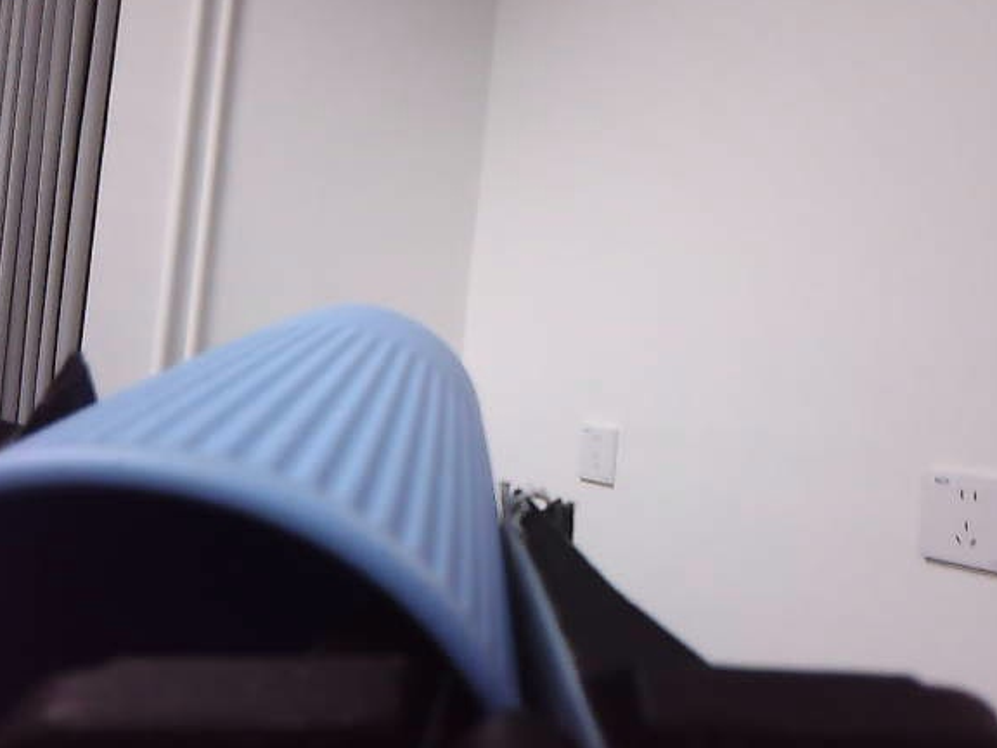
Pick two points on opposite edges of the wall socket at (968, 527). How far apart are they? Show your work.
Physical span ≈ 9.4 cm
Edge pixels: (966, 569), (972, 470)
Span in the image = √((972 - 966)² + (569 - 470)²) = 99 px
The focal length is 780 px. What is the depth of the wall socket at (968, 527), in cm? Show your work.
Depth = focal length · physical span / span in the image = 780 · 9.4 / 99 = 74.1 cm
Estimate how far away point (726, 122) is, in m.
1.051
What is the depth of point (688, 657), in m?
0.082
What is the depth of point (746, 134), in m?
1.020
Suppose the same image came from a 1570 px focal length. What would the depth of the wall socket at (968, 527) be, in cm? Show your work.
Depth = focal length · physical span / span in the image = 1570 · 9.4 / 99 = 149.1 cm
